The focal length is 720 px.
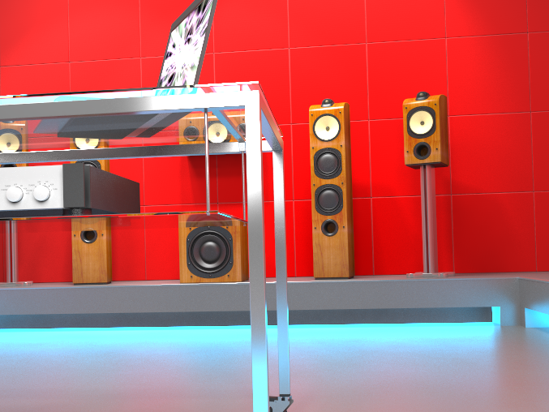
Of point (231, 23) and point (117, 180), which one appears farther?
point (231, 23)

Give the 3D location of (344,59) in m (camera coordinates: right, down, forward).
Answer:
(0.45, -0.95, 4.73)

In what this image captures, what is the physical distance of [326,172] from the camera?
417 cm

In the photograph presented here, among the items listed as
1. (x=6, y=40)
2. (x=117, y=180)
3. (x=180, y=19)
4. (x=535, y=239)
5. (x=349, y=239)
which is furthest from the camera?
(x=6, y=40)

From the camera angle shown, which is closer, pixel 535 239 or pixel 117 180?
pixel 117 180

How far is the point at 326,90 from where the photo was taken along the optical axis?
4730 millimetres

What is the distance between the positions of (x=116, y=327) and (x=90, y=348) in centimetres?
95

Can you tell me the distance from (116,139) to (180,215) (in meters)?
0.54

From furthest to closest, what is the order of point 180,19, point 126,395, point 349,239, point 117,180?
point 349,239, point 126,395, point 180,19, point 117,180

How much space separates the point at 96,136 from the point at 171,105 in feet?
1.64

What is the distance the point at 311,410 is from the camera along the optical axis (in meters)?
1.83

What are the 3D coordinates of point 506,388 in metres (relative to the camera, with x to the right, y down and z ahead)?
(0.67, 0.53, 2.08)

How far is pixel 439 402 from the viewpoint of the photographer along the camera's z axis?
1.91 metres

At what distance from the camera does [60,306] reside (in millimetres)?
3982

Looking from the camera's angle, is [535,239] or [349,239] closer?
[349,239]

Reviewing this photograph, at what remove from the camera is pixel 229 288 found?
12.8ft

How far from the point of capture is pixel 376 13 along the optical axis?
4734mm

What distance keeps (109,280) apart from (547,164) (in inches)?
111

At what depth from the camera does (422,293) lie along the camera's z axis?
12.5 ft

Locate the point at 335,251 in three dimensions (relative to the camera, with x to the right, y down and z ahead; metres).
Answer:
(0.35, 0.26, 4.13)

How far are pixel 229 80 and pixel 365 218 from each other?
1.27 meters

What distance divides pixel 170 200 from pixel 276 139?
3291 millimetres

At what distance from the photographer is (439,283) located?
12.5ft
